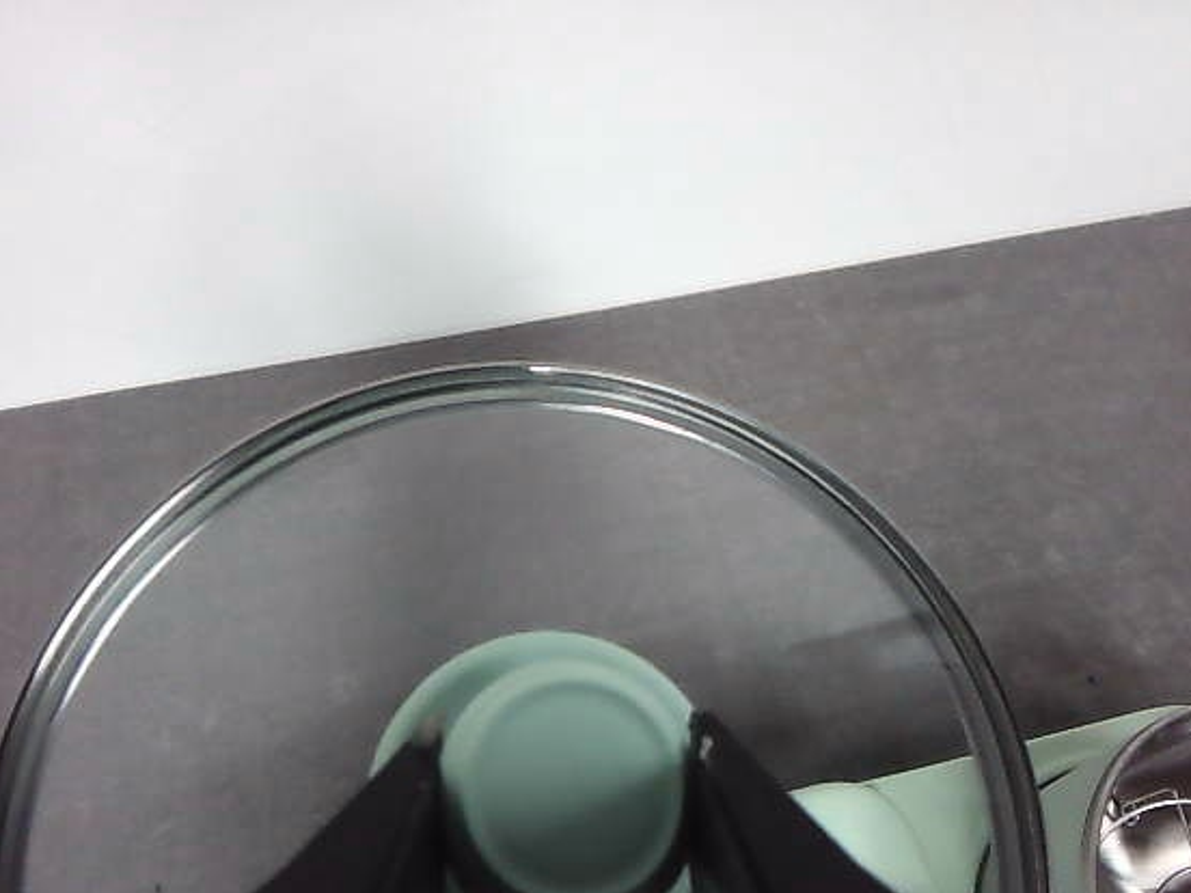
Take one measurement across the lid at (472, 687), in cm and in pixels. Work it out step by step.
Physical size ≈ 14.8 cm
Edge pixels: (21, 703), (989, 670)
Apparent size = √((989 − 21)² + (703 − 670)²) = 969 px
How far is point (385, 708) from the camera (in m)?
0.466
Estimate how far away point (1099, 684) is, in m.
0.496
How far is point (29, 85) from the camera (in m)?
0.393
